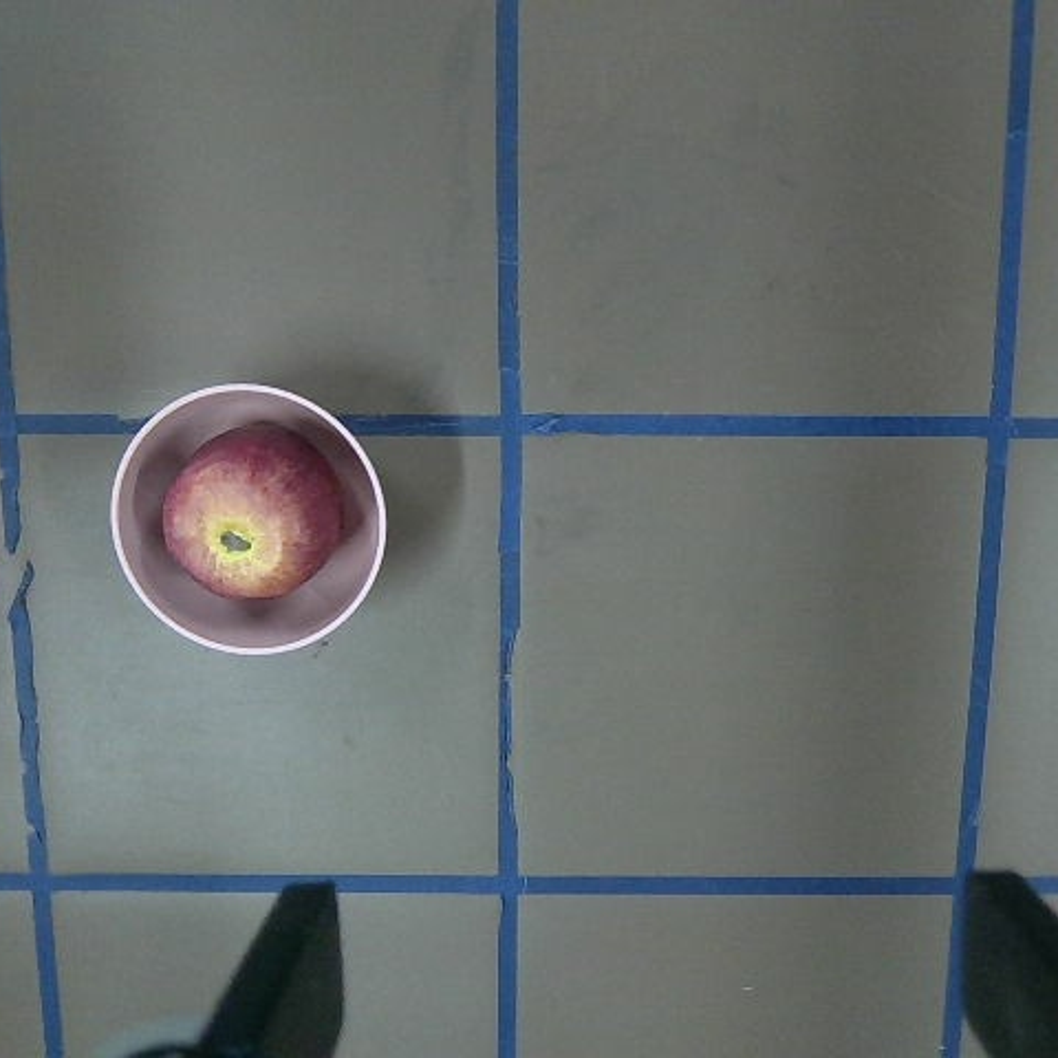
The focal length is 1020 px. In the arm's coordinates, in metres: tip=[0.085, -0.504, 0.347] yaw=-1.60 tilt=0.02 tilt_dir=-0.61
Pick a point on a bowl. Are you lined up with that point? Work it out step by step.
Bowl: pixel (239, 627)
Spot straight below the gripper: (593, 584)
Gap right in the picture ≈ -0.166 m
Gap up in the picture ≈ -0.011 m
Picture right, in the arm's axes = (cos(yaw), sin(yaw)) = (cos(-1.60), sin(-1.60)) = (-0.029, -1.000)
Picture up, in the arm's axes = (-sin(yaw), cos(yaw)) = (1.000, -0.029)
Move = gap right × picture right + gap up × picture up = -0.166 × (-0.029, -1.000) + (-0.011) × (1.000, -0.029) = (-0.006, 0.166) m
Goal = tip + move = (0.085, -0.504) + (-0.006, 0.166) = (0.079, -0.338) m
Length of the move = √((-0.006)² + 0.166²) = 0.166 m
Lined up (within 0.02 m)? 0.166 ≥ 0.02, so no
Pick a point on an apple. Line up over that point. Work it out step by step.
Apple: pixel (252, 512)
Spot straight below the gripper: (593, 584)
Gap right in the picture ≈ -0.148 m
Gap up in the picture ≈ 0.044 m
Picture right, in the arm's axes = (cos(yaw), sin(yaw)) = (cos(-1.60), sin(-1.60)) = (-0.029, -1.000)
Picture up, in the arm's axes = (-sin(yaw), cos(yaw)) = (1.000, -0.029)
Move = gap right × picture right + gap up × picture up = -0.148 × (-0.029, -1.000) + 0.044 × (1.000, -0.029) = (0.048, 0.147) m
Goal = tip + move = (0.085, -0.504) + (0.048, 0.147) = (0.133, -0.357) m
Length of the move = √(0.048² + 0.147²) = 0.155 m
Lined up before the move (within 0.02 m)? 0.155 ≥ 0.02, so no
